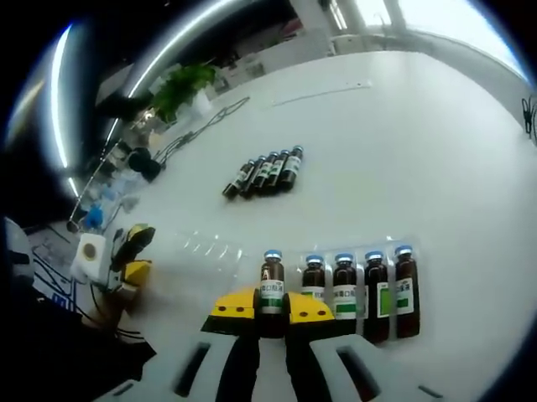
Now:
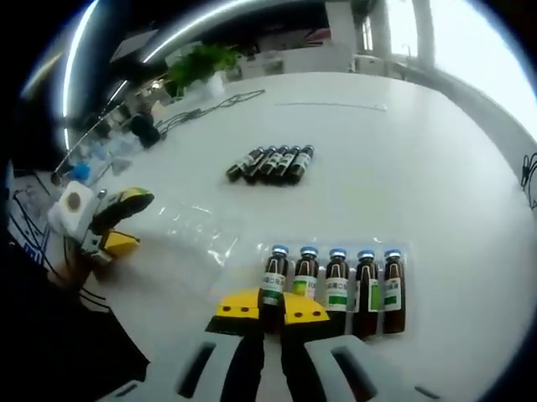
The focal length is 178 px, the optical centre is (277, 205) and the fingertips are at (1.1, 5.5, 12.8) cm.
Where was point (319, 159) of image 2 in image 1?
[310, 158]
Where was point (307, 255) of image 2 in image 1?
[313, 264]
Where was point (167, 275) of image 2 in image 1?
[187, 299]
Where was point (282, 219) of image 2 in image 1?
[281, 230]
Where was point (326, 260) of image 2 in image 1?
[332, 267]
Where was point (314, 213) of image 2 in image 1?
[311, 218]
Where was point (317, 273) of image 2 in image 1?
[324, 281]
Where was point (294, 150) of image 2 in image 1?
[283, 155]
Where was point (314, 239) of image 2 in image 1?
[315, 246]
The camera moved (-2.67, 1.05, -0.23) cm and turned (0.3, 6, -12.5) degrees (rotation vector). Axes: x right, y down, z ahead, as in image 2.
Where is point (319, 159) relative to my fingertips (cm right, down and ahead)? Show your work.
Match in image 1: (310, 158)
Lens distortion: small
With the camera's turn undone = (310, 158) rotated by (-0.3, -6, 12.5) degrees = (300, 166)
Disparity in x = 300 - 319 = -19 px
Pixels from centre = 300 - 277 = 23 px
Depth = (focal length * move right - pixels from centre * move ahead) / disparity = (178 * (-2.67) - 23 * (-0.23)) / (-19) = (-475.26 - (-5.29)) / (-19) = -469.97 / (-19) = 24.7 cm
Right of the camera ≈ 6.0 cm
Down from the camera ≈ -6.7 cm
From the fingertips = (right, down, depth) - fingertips = (6.0, -6.7, 24.7) - (1.1, 5.5, 12.8) = (4.9, -12.2, 11.9) cm
Would closing now pinch that exact spot? no
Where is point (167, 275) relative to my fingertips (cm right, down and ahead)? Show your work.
Match in image 1: (187, 299)
Lens distortion: too large to triangulate
Depth by eye ≈ 16.3 cm
Right of the camera ≈ -12.7 cm
Down from the camera ≈ 8.1 cm
From the fingertips = (right, down, depth) - fingertips = (-12.7, 8.1, 16.3) - (1.1, 5.5, 12.8) = (-13.8, 2.6, 3.5) cm
Would closing now pinch that exact spot? no
